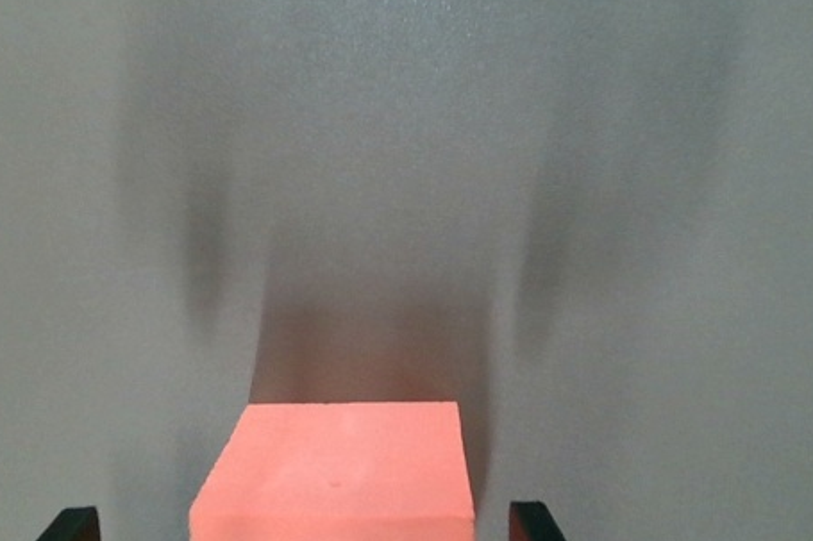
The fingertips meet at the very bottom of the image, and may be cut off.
Measured from the camera, the orange block is 5.7 inches away.
